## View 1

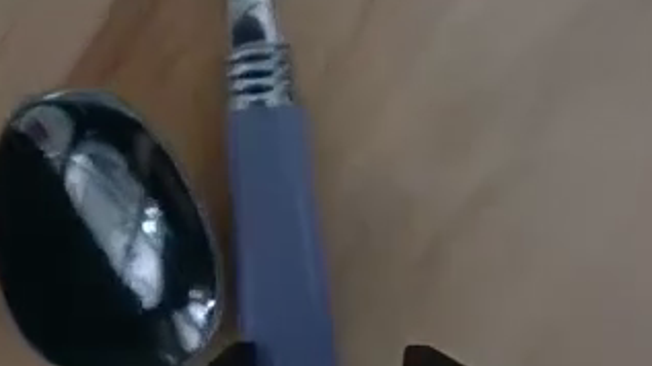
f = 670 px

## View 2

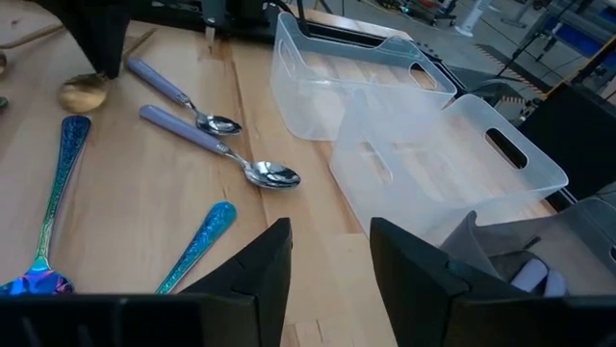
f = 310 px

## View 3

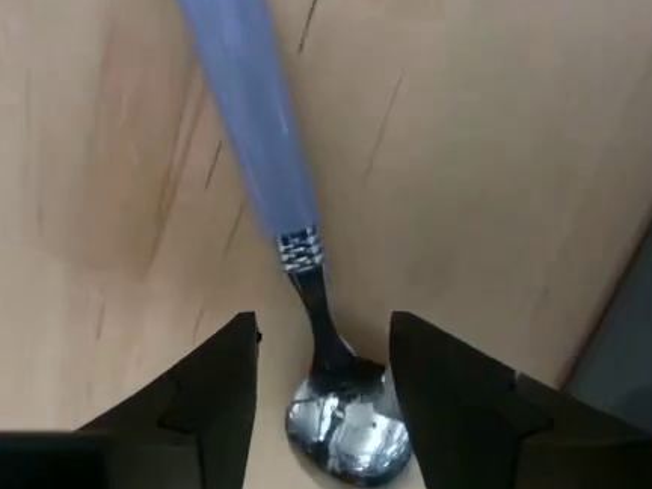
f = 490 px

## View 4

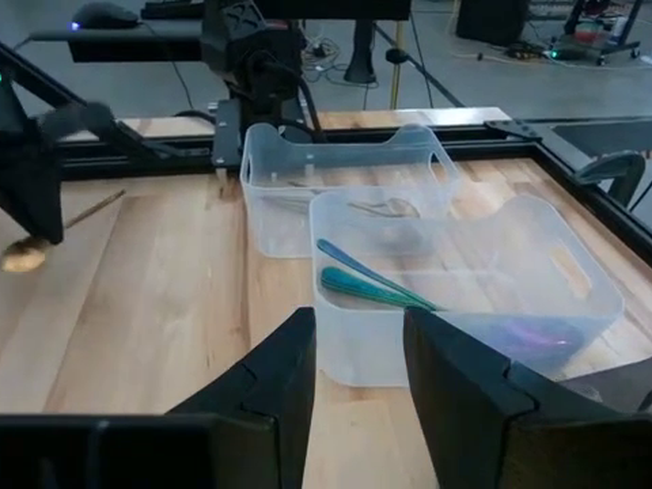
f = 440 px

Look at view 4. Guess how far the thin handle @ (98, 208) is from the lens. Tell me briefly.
The thin handle @ (98, 208) is at a depth of 475 mm.
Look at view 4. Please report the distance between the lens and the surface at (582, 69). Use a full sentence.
The range from the camera to the surface at (582, 69) is 3621 mm.
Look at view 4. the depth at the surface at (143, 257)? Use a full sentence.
The z-distance from the camera to the surface at (143, 257) is 416 mm.
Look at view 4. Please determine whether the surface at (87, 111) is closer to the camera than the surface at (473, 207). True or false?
True
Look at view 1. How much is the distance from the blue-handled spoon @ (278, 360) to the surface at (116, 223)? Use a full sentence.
As the crow flies, the blue-handled spoon @ (278, 360) to the surface at (116, 223) is 35 mm.
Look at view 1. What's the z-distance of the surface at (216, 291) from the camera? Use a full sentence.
The camera sees the surface at (216, 291) at a depth of 101 mm.
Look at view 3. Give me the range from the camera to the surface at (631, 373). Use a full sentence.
Along the camera's viewing axis, the surface at (631, 373) is 114 mm out.
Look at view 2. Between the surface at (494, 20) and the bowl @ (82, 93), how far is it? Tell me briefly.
The bowl @ (82, 93) and the surface at (494, 20) are 5380 mm apart.
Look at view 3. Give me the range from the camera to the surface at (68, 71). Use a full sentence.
The surface at (68, 71) appears at a camera distance of 97 mm.
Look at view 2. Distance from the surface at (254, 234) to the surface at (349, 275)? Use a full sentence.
A straight line from the surface at (349, 275) to the surface at (254, 234) would be 82 mm long.
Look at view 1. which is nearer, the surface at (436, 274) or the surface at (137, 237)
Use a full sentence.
Out of the surface at (436, 274) and the surface at (137, 237), closest to the camera is the surface at (137, 237).
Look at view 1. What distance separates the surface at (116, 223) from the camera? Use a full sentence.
The camera is separated from the surface at (116, 223) by 94 mm.
